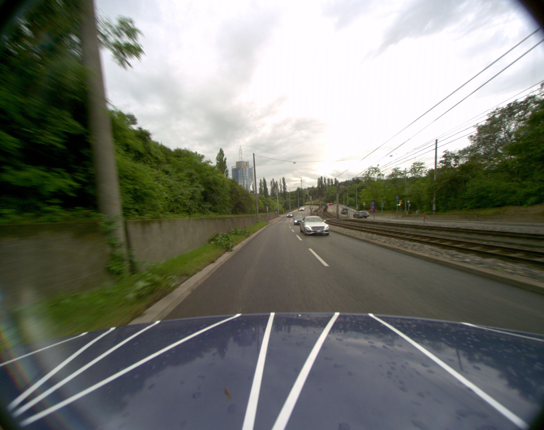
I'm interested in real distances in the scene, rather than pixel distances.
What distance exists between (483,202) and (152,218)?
3382 centimetres

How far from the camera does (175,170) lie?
12041 millimetres

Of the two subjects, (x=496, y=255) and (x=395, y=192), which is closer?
(x=496, y=255)

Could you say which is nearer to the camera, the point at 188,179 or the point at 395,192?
the point at 188,179

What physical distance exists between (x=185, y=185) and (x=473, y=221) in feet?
97.8

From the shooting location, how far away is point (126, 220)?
16.0ft

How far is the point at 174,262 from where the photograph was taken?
5.94m

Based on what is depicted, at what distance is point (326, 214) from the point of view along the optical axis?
2403 inches

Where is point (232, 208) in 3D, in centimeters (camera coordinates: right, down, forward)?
(-414, -91, 1949)

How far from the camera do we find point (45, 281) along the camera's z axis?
277 centimetres

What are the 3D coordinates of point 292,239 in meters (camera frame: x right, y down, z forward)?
(1.37, 1.53, 13.29)

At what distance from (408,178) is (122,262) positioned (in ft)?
224

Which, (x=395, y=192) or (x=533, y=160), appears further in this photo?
(x=395, y=192)

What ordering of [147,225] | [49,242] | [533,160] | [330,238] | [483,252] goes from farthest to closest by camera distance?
[533,160] > [330,238] > [483,252] > [147,225] > [49,242]

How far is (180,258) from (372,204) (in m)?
63.6

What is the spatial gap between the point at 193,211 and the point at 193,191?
106 cm

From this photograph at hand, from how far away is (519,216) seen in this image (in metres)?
18.2

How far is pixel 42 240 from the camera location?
9.15ft

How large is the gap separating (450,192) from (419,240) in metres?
25.8

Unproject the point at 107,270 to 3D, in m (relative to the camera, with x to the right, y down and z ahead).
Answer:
(-3.22, 1.03, 3.72)

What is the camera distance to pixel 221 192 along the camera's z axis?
13.2 metres

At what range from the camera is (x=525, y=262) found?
6.06m

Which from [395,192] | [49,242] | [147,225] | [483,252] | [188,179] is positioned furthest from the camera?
[395,192]
